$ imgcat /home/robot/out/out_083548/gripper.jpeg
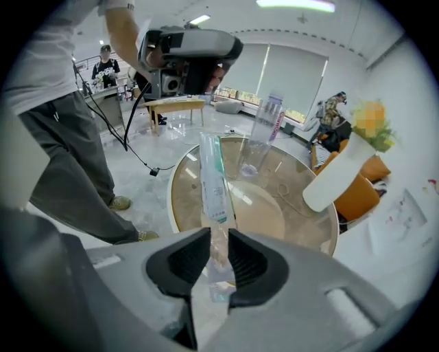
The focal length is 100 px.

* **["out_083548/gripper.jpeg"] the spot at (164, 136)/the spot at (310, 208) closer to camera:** The spot at (310, 208).
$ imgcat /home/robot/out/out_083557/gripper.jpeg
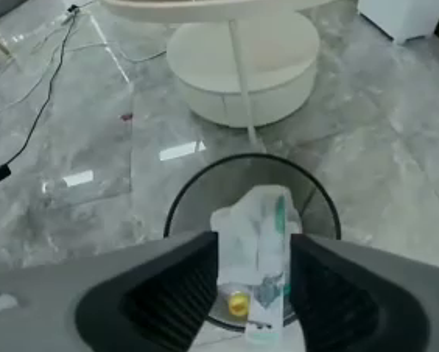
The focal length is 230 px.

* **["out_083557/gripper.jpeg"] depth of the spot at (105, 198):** 69 centimeters.
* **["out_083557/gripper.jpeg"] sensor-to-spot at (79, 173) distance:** 74 centimeters.
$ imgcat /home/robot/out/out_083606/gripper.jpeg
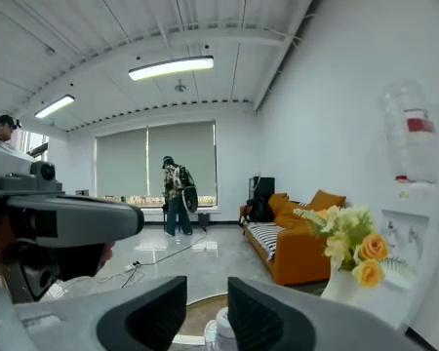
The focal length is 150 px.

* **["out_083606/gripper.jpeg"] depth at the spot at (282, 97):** 228 centimeters.
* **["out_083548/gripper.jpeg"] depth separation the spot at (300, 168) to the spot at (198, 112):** 210 centimeters.
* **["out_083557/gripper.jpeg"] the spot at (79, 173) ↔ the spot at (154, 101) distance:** 35 centimeters.
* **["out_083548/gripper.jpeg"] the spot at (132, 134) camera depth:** 131 centimeters.
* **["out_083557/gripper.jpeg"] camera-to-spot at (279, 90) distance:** 52 centimeters.
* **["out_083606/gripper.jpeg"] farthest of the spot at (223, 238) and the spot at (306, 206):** The spot at (223, 238).
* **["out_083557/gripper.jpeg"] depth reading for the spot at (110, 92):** 88 centimeters.
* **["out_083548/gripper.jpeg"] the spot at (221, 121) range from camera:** 220 centimeters.
